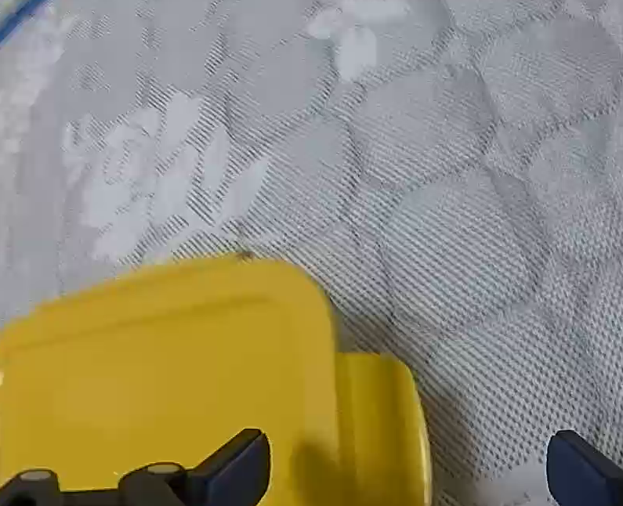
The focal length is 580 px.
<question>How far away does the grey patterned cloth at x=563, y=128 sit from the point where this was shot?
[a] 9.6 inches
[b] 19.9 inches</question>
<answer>a</answer>
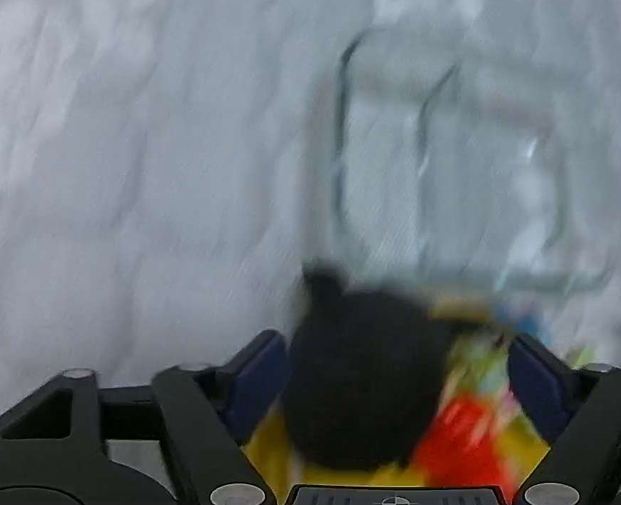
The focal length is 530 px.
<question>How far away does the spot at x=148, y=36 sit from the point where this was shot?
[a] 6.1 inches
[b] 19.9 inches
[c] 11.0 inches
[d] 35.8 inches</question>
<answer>c</answer>
